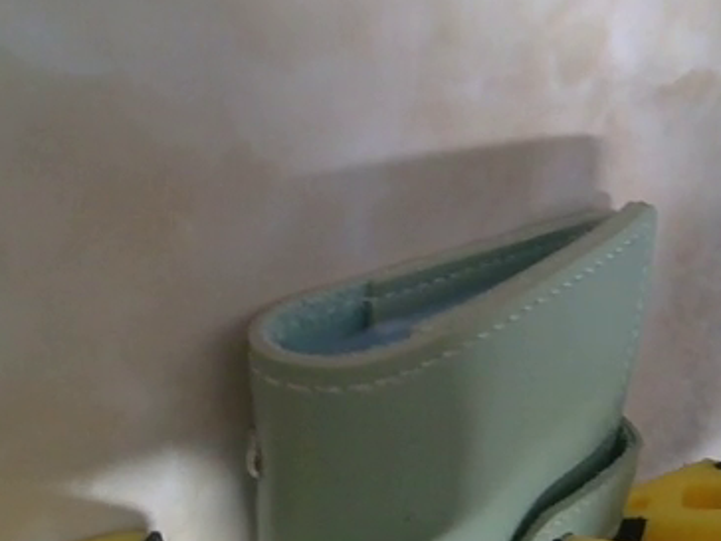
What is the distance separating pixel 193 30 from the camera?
0.247 ft

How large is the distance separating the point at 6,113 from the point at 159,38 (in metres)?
0.016

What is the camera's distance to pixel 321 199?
0.093 m

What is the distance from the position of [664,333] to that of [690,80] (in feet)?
0.183

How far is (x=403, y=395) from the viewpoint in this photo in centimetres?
8.5

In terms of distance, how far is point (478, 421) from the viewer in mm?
97

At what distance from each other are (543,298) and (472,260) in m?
0.014

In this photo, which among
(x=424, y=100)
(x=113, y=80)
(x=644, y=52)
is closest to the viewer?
(x=113, y=80)

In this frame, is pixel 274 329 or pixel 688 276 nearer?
pixel 274 329

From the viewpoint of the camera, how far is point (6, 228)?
69 millimetres

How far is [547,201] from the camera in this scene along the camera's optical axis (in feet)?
0.407

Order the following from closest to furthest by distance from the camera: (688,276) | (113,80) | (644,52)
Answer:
1. (113,80)
2. (644,52)
3. (688,276)

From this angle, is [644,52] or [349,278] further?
[644,52]

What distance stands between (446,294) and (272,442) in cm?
3.5

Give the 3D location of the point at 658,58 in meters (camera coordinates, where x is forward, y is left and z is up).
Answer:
(0.133, -0.050, 0.036)

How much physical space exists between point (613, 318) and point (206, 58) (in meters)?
0.072

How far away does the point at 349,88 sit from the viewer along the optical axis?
0.297 ft

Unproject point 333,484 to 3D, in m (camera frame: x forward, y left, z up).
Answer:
(0.086, 0.003, -0.024)

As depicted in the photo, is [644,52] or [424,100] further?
[644,52]

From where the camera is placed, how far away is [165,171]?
78 mm

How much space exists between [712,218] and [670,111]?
37 mm

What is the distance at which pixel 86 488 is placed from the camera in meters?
0.083

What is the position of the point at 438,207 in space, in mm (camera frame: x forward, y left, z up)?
(107, -11, 9)
